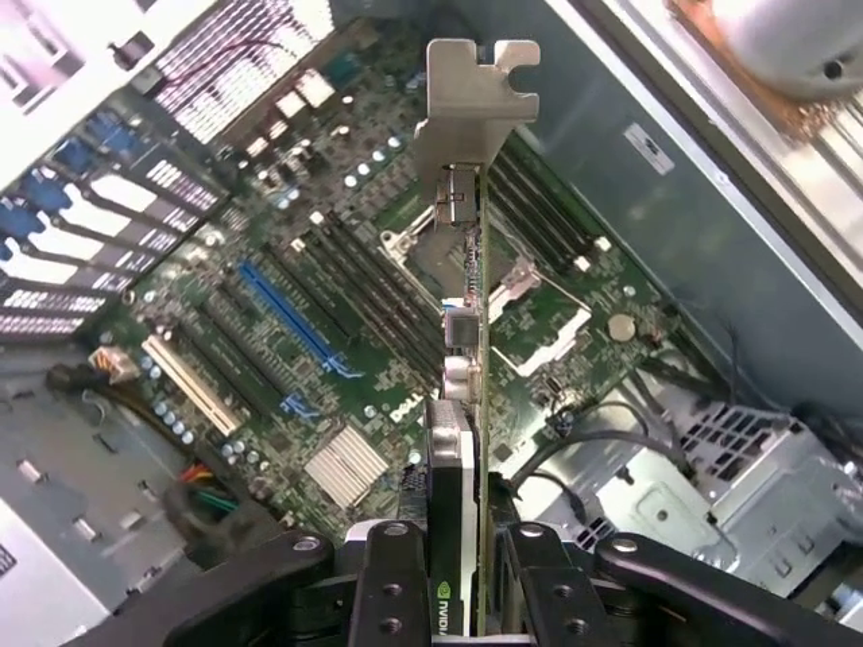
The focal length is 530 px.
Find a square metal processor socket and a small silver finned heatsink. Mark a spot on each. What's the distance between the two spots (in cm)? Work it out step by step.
Square metal processor socket: at (537, 307), depth ≈ 38.1 cm
Small silver finned heatsink: at (345, 471), depth ≈ 36.8 cm
Difference in the image plane ≈ 17.6 cm
Depth difference = 38.1 - 36.8 = 1.3 cm
Total distance = sqrt(difference in the image plane^2 + depth difference^2) = sqrt(17.6^2 + 1.3^2) = 17.6 cm
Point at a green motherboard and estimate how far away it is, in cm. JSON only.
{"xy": [269, 403], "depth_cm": 37.4}
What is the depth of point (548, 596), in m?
0.081
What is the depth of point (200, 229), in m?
0.375
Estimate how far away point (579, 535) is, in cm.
38.7
